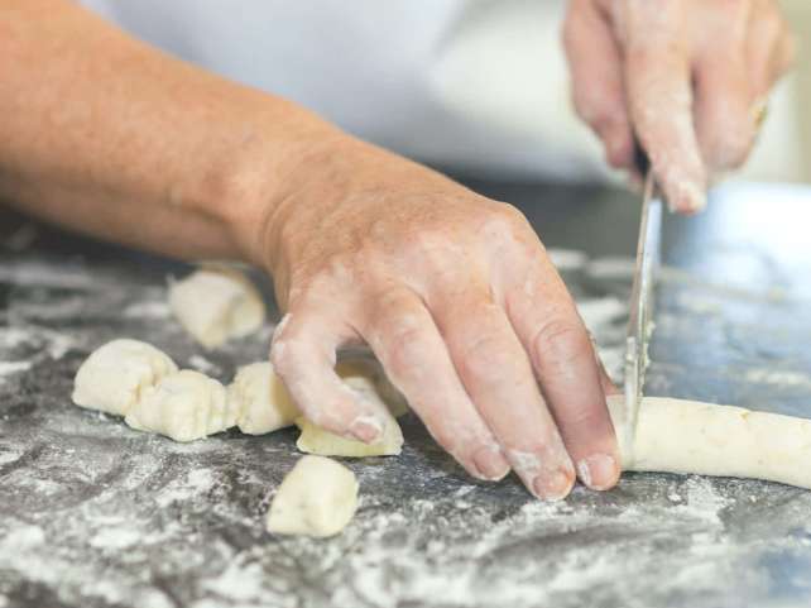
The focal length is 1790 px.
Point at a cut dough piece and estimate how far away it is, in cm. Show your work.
Pixel: (183, 407)
Opposite edges: (126, 413), (234, 405)
Apparent size = sqrt((234 - 126)^2 + (413 - 405)^2) = 108 px
Actual size: about 3.2 cm
Depth = focal length * actual size / apparent size = 1790 * 3.2 / 108 = 53.0 cm
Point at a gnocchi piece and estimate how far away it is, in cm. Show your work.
Pixel: (119, 376)
Opposite edges: (72, 397), (164, 354)
Apparent size = sqrt((164 - 72)^2 + (397 - 354)^2) = 102 px
Actual size: about 3.0 cm
Depth = focal length * actual size / apparent size = 1790 * 3.0 / 102 = 52.6 cm
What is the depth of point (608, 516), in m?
0.489
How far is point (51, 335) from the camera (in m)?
0.595
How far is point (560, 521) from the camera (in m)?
0.485
